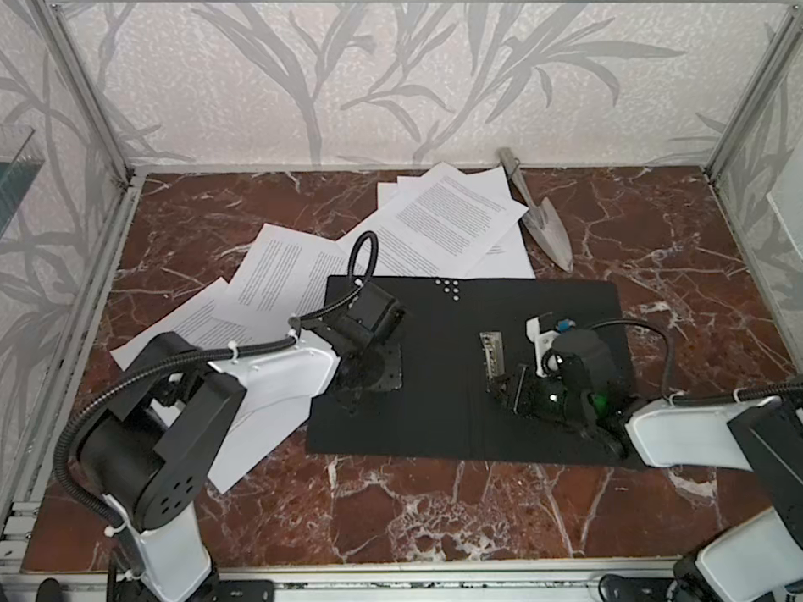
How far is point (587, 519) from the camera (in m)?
0.833
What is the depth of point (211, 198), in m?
1.199
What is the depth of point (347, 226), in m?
1.148
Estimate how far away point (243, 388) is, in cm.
50.5
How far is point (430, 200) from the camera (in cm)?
118.8
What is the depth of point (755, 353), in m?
0.993
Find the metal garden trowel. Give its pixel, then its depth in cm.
(540, 215), 116.1 cm
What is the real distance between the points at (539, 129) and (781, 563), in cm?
83.6
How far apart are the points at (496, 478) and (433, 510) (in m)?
0.099
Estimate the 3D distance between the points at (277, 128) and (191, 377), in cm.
75.2
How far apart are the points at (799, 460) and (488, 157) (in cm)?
86.3
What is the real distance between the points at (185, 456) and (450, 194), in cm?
81.0
